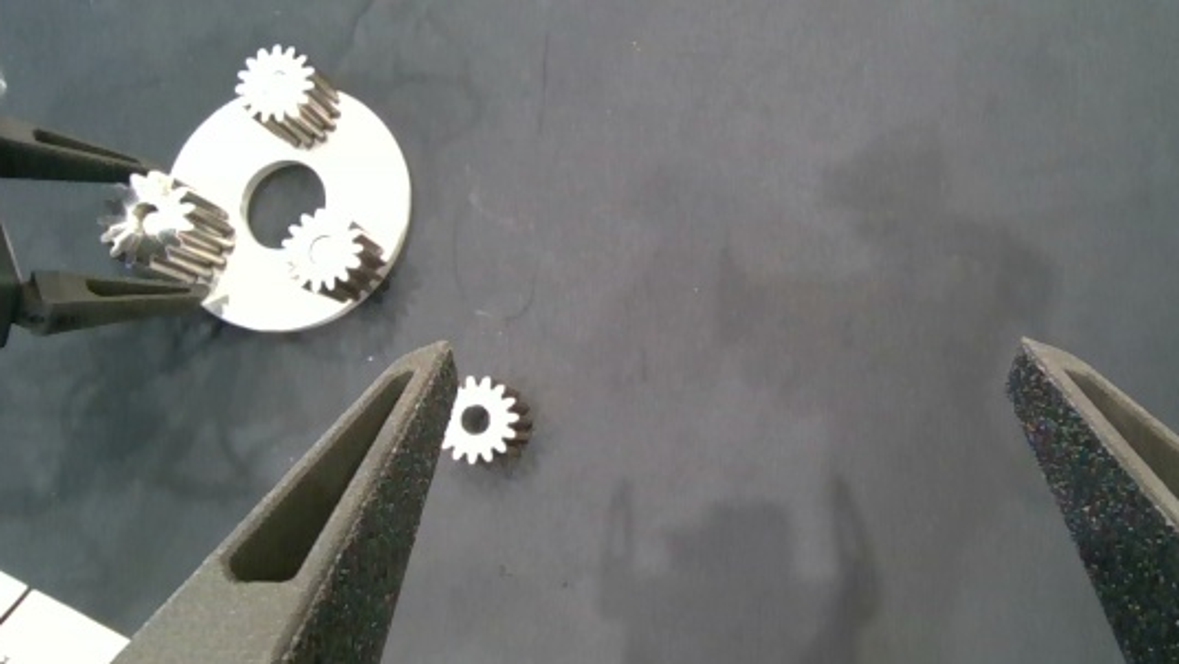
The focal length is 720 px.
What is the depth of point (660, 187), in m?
0.375
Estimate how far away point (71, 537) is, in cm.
38.3
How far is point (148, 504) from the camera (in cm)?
38.1
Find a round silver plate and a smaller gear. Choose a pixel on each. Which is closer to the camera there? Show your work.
Round silver plate: pixel (234, 152), depth ≈ 39.2 cm
Smaller gear: pixel (489, 427), depth ≈ 34.1 cm
Compare the depths: 34.1 < 39.2
Closer: smaller gear
